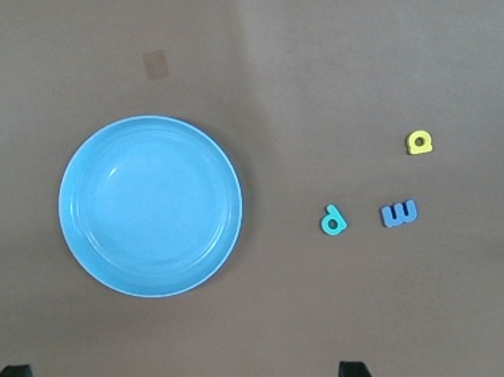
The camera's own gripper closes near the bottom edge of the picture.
How far away from the viewer does the blue plate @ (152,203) sit in centimetres? Round it.
57
how much left or right till im lined up with the blue plate
(Unit: centimetres) Round it. Count right as positive.
-7
